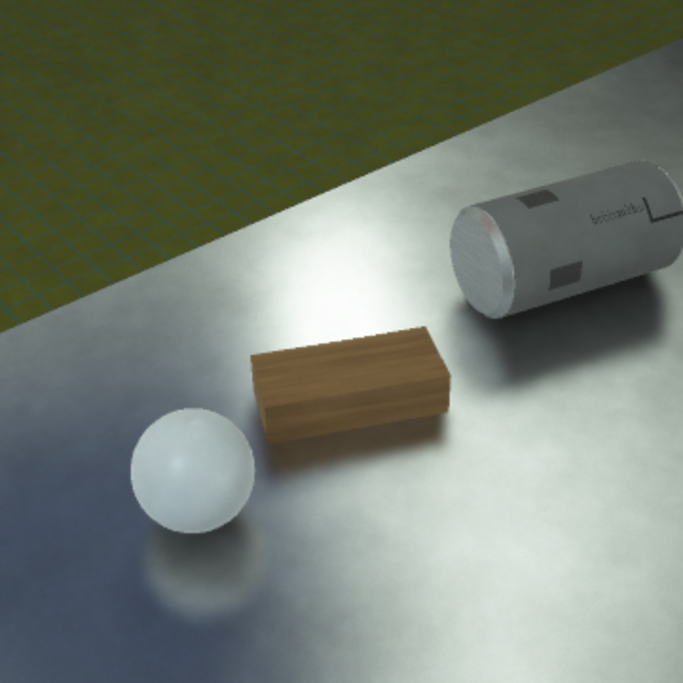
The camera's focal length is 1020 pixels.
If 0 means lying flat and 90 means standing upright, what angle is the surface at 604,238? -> 61°
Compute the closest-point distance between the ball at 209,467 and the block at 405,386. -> 3 cm
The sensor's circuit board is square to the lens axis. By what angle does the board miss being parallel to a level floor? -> 52°
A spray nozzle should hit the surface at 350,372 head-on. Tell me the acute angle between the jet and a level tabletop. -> 90°
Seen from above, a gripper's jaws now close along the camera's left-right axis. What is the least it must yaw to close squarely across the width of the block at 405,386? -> 77°
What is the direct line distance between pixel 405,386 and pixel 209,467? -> 12 cm
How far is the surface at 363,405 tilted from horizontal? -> 90°
